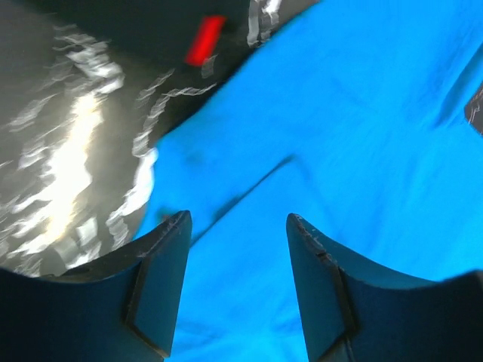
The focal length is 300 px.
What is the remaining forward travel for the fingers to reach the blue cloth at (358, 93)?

approximately 0.135 m

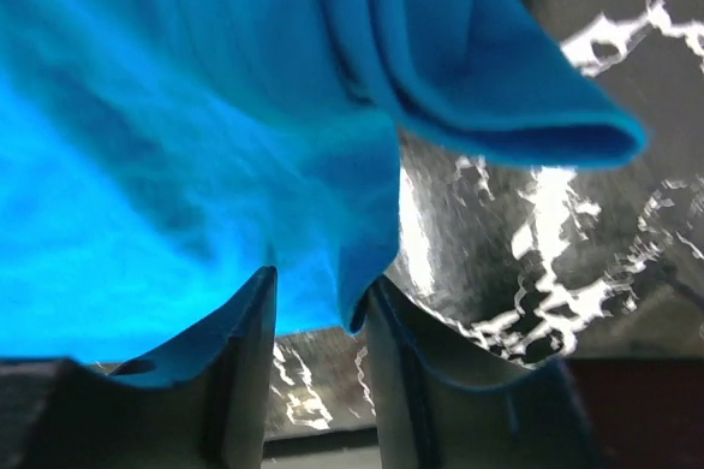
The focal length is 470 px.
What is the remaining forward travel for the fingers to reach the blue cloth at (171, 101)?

approximately 0.020 m

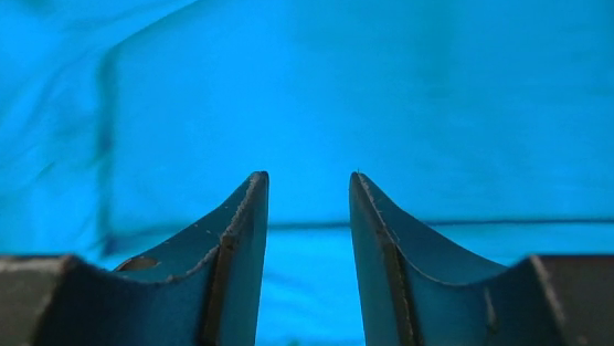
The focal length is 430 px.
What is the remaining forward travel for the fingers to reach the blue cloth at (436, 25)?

approximately 0.122 m

